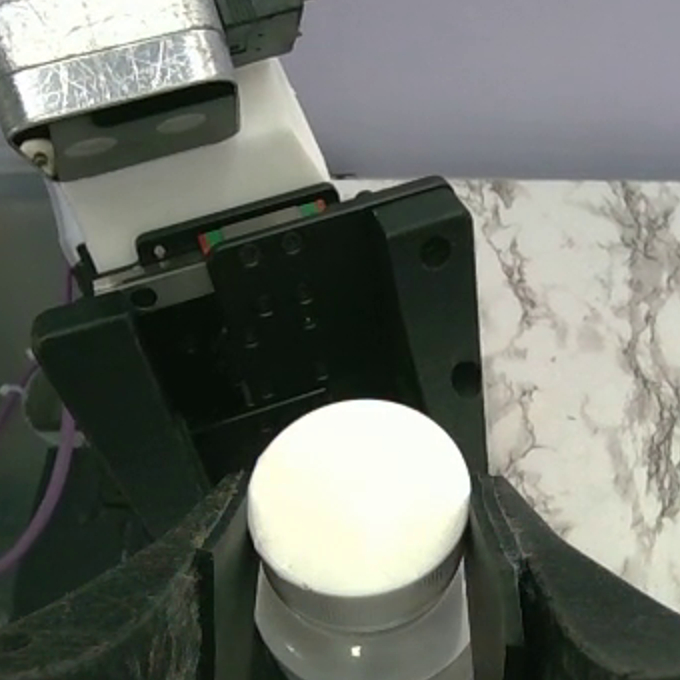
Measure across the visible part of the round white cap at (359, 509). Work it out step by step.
Real size ≈ 4.0 cm
Opposite edges: (359, 401), (359, 627)
Size in the image = 627 − 401 = 226 px
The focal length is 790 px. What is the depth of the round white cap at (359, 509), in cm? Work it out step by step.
Depth = focal length × real size ÷ size in the image = 790 × 4.0 ÷ 226 = 14.0 cm
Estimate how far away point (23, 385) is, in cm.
56.8
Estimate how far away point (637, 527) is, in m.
0.527
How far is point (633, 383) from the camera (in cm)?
60.1
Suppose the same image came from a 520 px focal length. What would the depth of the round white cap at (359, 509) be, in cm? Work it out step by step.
Depth = focal length × real size ÷ size in the image = 520 × 4.0 ÷ 226 = 9.2 cm
